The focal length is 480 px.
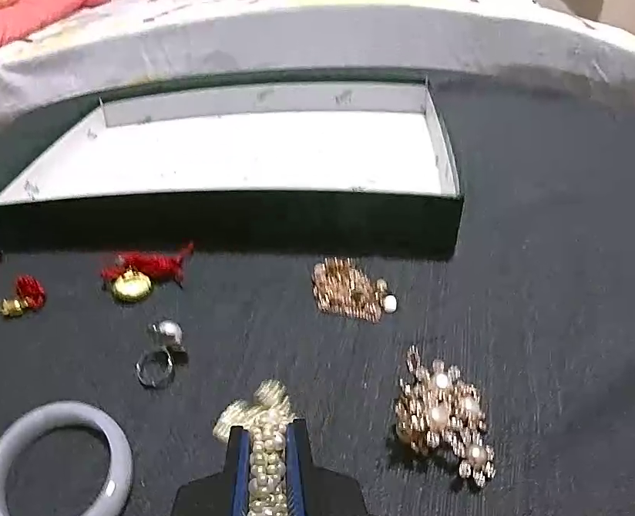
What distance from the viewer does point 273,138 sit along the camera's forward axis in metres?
0.384

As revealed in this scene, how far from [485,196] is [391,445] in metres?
0.199

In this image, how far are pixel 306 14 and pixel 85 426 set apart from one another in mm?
586

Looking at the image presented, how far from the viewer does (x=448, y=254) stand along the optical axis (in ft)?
0.840

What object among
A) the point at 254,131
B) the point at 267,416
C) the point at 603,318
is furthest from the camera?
the point at 254,131

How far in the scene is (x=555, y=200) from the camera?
304 millimetres

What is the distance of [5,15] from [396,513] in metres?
1.681

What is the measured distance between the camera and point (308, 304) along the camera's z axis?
23.0 cm

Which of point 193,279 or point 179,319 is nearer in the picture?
point 179,319

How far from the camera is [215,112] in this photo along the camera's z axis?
0.438 meters

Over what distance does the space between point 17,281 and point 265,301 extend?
151 mm

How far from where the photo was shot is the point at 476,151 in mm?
367

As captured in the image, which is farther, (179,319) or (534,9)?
(534,9)

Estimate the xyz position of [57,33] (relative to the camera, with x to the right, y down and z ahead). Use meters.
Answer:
(-0.608, -0.576, 0.938)

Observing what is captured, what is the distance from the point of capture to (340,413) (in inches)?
7.08

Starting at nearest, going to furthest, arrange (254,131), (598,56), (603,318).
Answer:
(603,318) → (254,131) → (598,56)

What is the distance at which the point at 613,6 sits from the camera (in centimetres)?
154.3

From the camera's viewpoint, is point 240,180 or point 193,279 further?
point 240,180

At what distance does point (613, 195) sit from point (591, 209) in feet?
0.139

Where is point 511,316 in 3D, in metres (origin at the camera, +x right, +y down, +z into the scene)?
(0.095, 0.026, 0.217)

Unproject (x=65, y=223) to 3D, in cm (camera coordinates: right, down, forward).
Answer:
(-16.5, -2.7, 28.2)

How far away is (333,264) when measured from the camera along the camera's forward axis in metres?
0.242

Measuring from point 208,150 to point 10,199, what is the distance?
0.168m
